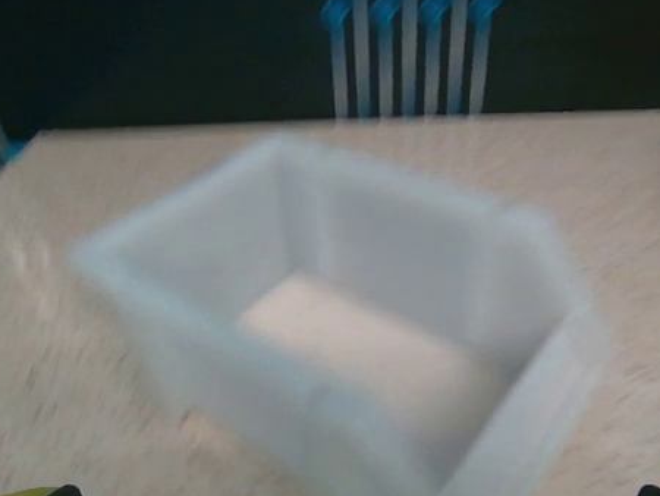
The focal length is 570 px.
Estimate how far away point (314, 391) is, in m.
0.16
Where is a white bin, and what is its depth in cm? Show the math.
Location: (471, 267)
Edge pixels: (147, 205), (564, 439)
Span in pixels = sqrt((564 - 147)**2 + (439 - 205)**2) = 478 px
Real span ~ 18.6 cm
Distance = focal length * real span / span in pixels = 570 * 18.6 / 478 = 22.2 cm
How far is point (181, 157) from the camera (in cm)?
44.4
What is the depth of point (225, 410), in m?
0.25
